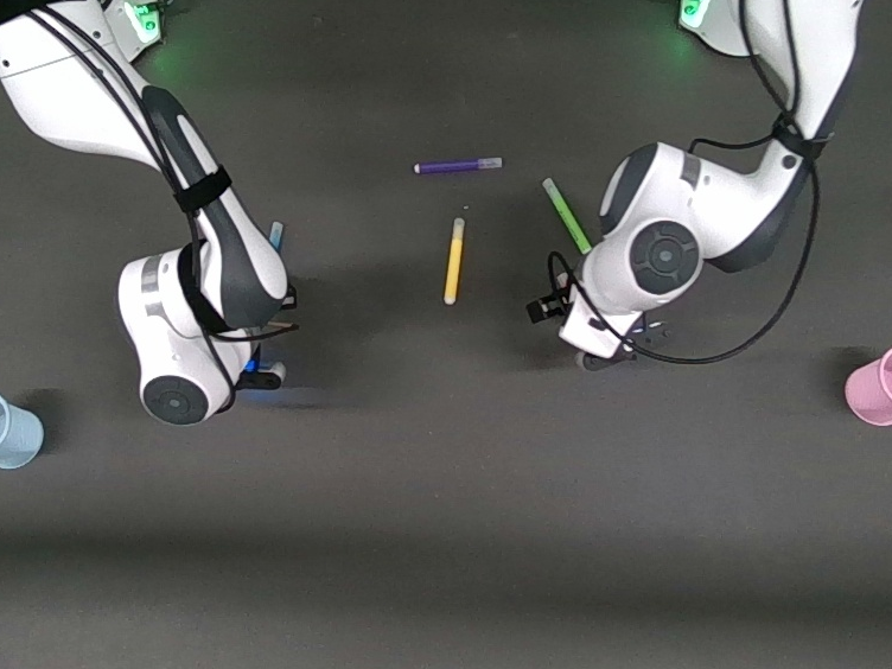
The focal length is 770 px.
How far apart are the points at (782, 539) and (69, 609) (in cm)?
90.4
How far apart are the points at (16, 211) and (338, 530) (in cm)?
69.2
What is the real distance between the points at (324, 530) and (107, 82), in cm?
60.9
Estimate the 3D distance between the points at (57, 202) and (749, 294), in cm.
103.2
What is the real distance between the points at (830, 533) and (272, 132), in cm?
96.0
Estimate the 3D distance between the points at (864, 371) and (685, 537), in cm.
33.5
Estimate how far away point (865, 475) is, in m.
0.99
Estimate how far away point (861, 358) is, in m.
1.05
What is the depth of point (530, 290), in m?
1.11
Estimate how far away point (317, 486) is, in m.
1.02
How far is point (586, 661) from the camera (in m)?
0.94
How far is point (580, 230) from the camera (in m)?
1.12
